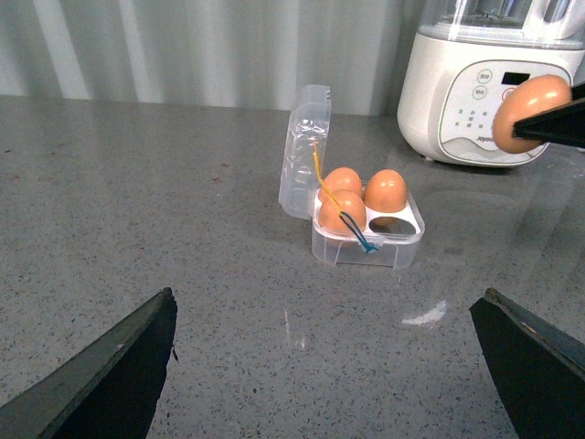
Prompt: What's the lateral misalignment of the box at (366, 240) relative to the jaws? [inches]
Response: right 2.1 in

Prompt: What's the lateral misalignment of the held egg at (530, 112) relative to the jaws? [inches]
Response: right 6.0 in

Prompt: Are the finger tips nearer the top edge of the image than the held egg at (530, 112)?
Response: no

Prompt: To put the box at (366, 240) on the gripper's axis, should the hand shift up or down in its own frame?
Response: down

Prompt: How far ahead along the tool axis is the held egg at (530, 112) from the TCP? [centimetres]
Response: about 17.2 cm

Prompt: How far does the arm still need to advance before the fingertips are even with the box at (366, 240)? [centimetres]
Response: about 18.5 cm

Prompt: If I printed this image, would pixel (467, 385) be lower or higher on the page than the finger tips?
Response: lower

